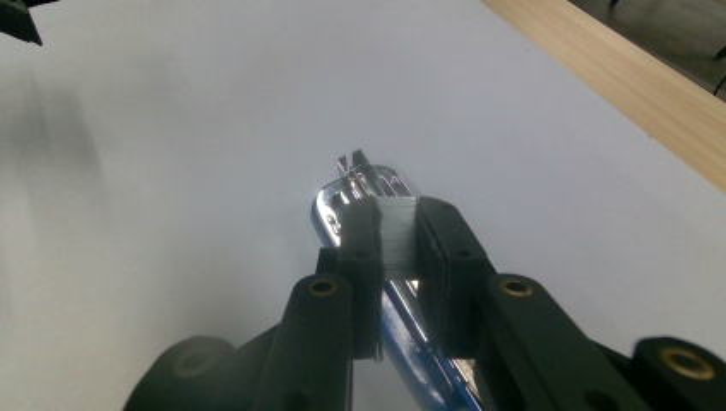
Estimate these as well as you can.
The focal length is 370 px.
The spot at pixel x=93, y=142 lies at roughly 10.4 inches from the camera.
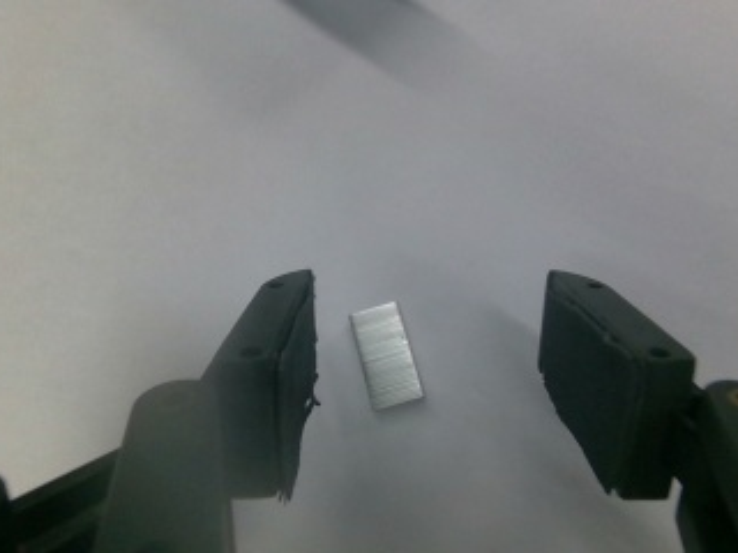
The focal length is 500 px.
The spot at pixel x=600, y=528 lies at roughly 4.4 inches from the camera.
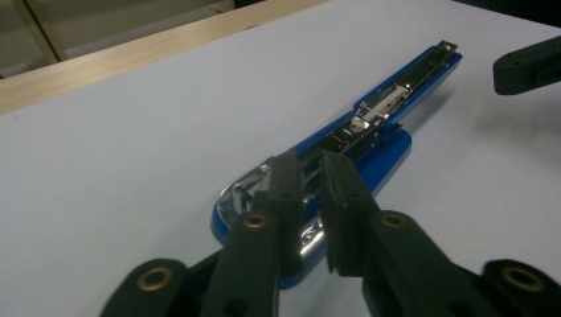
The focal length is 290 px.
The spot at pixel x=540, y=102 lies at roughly 9.4 inches from the camera.
